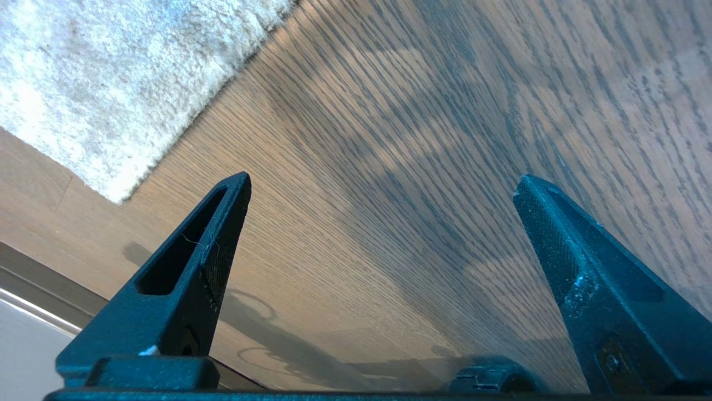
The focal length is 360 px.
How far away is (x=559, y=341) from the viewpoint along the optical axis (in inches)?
11.80

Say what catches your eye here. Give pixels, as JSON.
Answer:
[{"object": "rug", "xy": [112, 83]}]

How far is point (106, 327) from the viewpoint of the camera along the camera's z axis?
0.064m

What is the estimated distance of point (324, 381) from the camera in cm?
59.2
